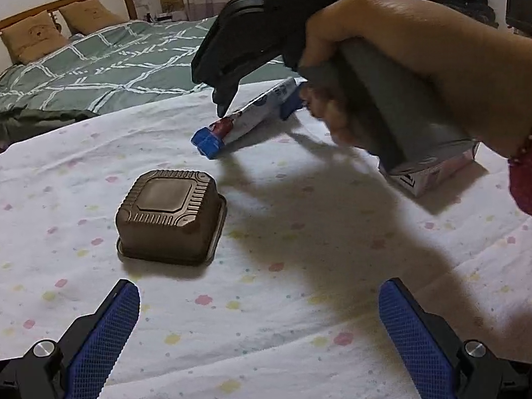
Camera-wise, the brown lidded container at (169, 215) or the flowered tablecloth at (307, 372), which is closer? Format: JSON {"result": "flowered tablecloth"}
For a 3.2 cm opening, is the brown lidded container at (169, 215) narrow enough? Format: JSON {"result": false}
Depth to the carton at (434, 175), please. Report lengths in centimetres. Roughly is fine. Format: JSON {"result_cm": 22}
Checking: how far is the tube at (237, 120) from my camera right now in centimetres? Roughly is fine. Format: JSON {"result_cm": 28}
